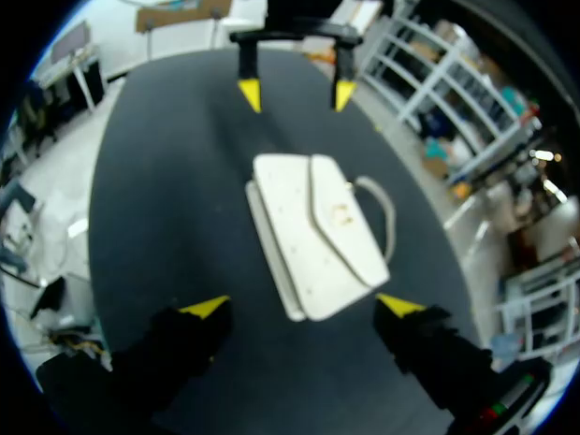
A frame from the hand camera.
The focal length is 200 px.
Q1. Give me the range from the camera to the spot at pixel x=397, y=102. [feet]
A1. ~7.6 ft

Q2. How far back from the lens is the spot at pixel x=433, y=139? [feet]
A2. ~5.8 ft

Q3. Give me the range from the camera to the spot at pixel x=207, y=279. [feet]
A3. ~0.7 ft

